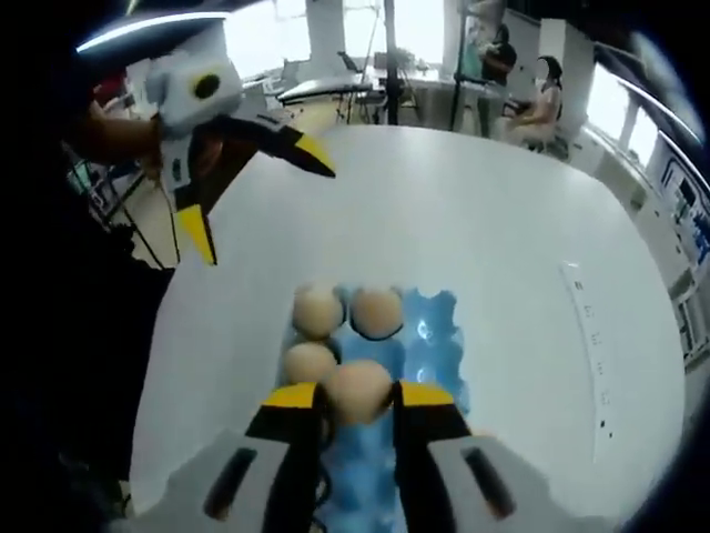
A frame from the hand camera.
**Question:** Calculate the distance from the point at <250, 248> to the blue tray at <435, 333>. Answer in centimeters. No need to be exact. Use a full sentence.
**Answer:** Going straight from the point at <250, 248> to the blue tray at <435, 333> covers 25 centimetres.

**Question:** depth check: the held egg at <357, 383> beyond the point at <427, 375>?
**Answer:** no

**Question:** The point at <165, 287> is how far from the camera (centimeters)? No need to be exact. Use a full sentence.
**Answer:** The point at <165, 287> is at a depth of 26 centimetres.

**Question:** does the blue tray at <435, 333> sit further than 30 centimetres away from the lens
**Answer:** no

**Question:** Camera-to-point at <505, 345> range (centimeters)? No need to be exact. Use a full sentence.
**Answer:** The point at <505, 345> lies at roughly 20 centimetres from the camera.

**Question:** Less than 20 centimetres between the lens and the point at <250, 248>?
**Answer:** no

